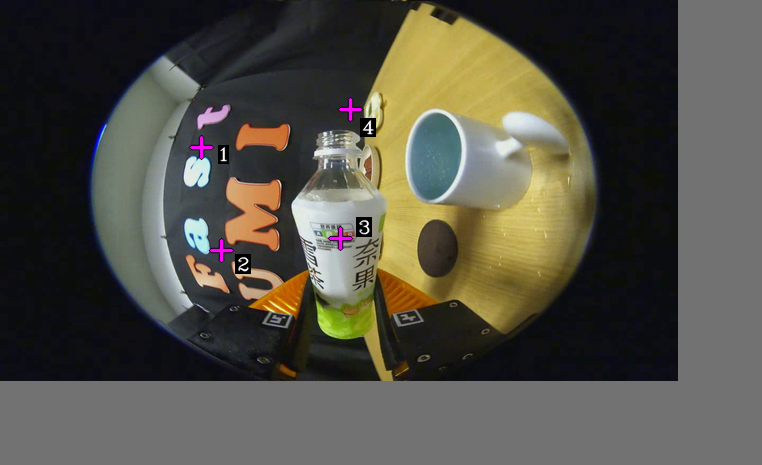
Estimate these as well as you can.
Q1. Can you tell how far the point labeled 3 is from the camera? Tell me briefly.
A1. Roughly 85 mm.

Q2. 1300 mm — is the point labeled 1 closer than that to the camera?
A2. Yep

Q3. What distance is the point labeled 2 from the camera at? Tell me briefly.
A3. Somewhere near 663 mm.

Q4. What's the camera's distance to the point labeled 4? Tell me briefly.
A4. Its depth is about 755 mm.

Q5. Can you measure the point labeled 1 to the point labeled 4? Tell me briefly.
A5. The distance is about 858 mm.

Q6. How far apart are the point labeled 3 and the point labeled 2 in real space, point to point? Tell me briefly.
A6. I get 879 mm.

